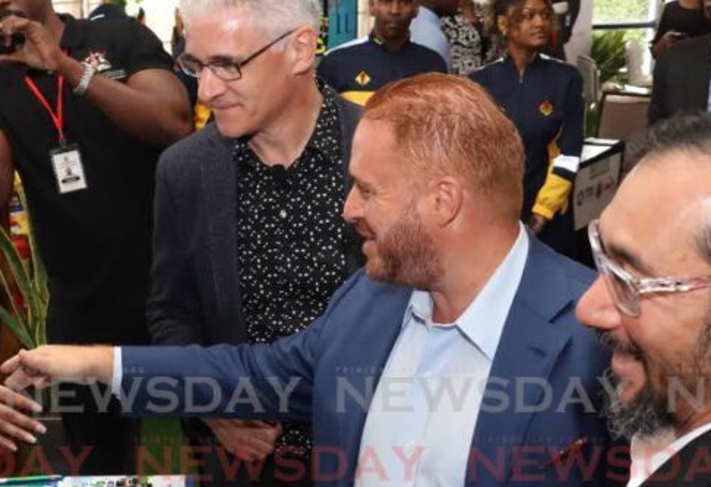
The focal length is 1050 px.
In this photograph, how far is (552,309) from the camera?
5.61 ft

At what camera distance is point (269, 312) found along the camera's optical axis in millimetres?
2352

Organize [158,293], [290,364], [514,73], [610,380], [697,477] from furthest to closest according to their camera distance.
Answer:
[514,73] > [158,293] > [290,364] > [610,380] > [697,477]

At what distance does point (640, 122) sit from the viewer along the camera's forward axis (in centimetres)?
877

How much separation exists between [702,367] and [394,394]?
2.18 ft

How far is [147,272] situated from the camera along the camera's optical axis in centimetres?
315

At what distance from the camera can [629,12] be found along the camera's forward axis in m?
13.0

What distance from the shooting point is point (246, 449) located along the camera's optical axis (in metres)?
2.20

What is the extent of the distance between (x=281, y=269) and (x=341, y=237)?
0.49ft

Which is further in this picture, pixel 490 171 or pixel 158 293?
pixel 158 293

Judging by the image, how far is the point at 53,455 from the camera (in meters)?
3.95

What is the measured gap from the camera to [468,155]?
1.73m

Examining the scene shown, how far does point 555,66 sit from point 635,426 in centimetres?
356

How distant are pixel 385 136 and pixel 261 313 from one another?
0.72m

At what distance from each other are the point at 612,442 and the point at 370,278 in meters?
0.47

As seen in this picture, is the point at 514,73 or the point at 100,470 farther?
the point at 514,73

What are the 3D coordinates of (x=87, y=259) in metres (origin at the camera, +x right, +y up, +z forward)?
(-0.80, -0.05, 3.08)

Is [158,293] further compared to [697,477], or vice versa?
[158,293]

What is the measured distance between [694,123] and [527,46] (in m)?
3.54

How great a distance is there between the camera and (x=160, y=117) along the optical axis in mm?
3072

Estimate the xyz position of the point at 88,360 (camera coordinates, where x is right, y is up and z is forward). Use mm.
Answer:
(-542, -237, 2076)

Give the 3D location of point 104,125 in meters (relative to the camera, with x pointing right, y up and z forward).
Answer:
(-0.76, 0.36, 3.13)

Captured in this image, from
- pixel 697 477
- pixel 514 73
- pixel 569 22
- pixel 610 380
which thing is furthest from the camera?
pixel 569 22
